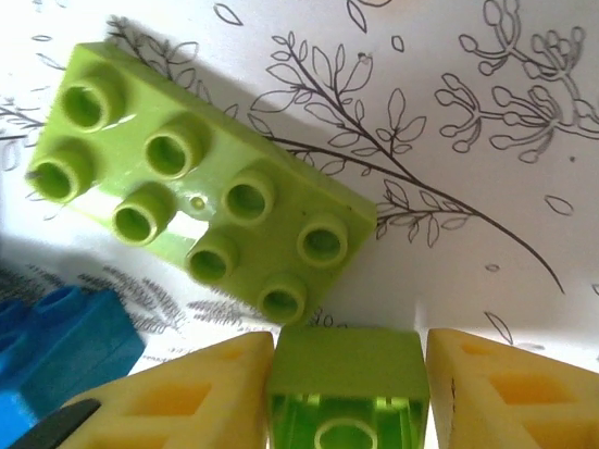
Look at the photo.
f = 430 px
From the image, estimate how long the longer lime brick near <201, 192> really is. Answer in a sentence.
I'd say 61mm.
Tell me the distance from the camera to the longer lime brick near <201, 192>. Tell me briefly.
Somewhere near 82mm.
How far apart are the longer lime brick near <201, 192> and the small lime brick near <344, 363> in real space, point to point? Tell me briefly.
Just about 44mm.
